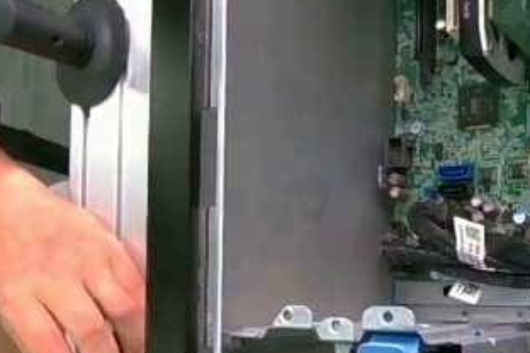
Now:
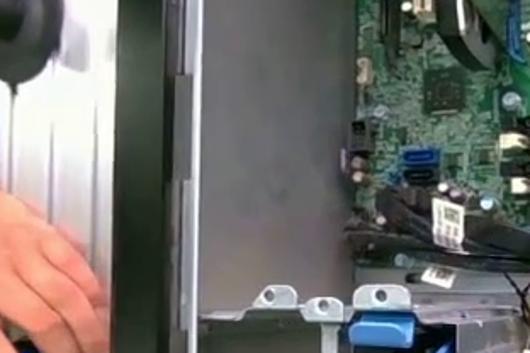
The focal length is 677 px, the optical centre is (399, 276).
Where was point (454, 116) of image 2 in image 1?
[488, 131]
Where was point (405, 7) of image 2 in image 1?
[439, 25]
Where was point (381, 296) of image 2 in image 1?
[388, 317]
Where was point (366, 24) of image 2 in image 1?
[403, 43]
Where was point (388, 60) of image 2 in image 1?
[423, 77]
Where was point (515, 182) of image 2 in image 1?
out of view
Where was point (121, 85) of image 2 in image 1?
[154, 120]
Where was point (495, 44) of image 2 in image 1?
[524, 60]
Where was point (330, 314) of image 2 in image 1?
[341, 334]
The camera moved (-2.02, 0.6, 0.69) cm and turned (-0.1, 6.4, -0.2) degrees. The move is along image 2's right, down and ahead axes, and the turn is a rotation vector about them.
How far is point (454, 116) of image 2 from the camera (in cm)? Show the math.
Same point in image 1: (488, 131)
Lens distortion: small
With the camera's turn undone = (488, 131) rotated by (0.1, -6.4, 0.2) degrees = (412, 131)
Shift in x = 412 - 454 = -42 px
Pixels from centre = 412 - 399 = 13 px
Depth = (focal length * move right - pixels from centre * move ahead) / shift = (677 * (-2.02) - 13 * 0.69) / (-42) = (-1367.54 - 8.97) / (-42) = -1376.51 / (-42) = 32.8 cm
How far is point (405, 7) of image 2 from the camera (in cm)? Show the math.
Same point in image 1: (439, 25)
Lens distortion: small
With the camera's turn undone = (439, 25) rotated by (0.1, -6.4, 0.2) degrees = (364, 24)
Shift in x = 364 - 405 = -41 px
Pixels from centre = 364 - 399 = -35 px
Depth = (focal length * move right - pixels from centre * move ahead) / shift = (677 * (-2.02) - (-35) * 0.69) / (-41) = (-1367.54 - (-24.15)) / (-41) = -1343.39 / (-41) = 32.8 cm
